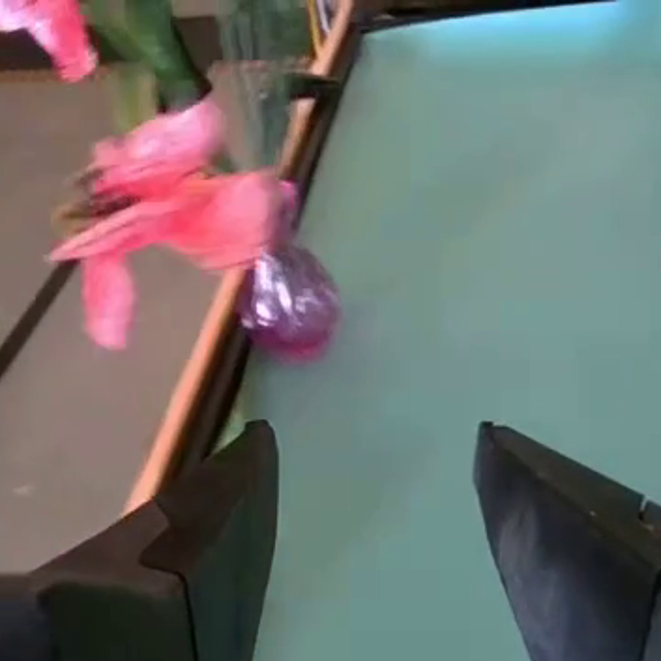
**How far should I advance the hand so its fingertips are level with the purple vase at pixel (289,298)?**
9 inches more.

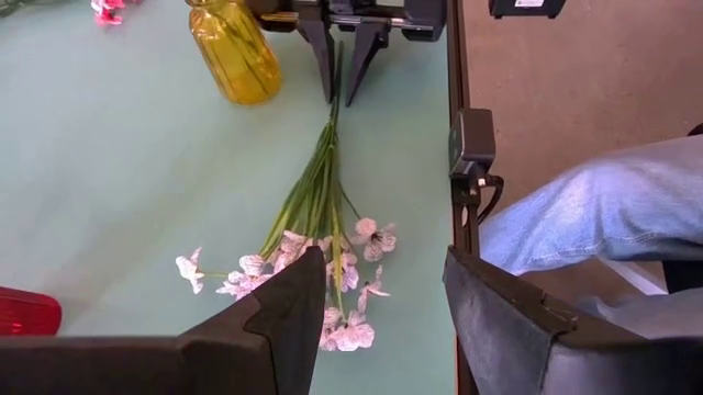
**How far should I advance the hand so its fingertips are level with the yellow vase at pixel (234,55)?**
10 inches more.

